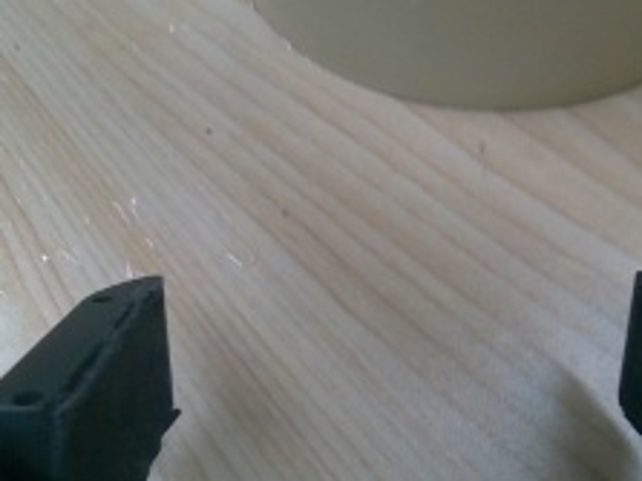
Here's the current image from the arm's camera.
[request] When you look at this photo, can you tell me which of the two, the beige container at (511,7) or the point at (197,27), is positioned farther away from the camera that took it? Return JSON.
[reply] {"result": "point at (197,27)"}
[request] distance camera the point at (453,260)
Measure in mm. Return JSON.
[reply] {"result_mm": 123}
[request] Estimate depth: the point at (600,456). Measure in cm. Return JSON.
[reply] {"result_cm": 10.1}
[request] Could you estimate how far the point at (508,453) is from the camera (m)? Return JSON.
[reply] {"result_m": 0.103}
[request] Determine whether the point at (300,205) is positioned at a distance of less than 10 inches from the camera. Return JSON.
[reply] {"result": true}
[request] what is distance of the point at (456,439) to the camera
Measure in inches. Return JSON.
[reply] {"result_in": 4.1}
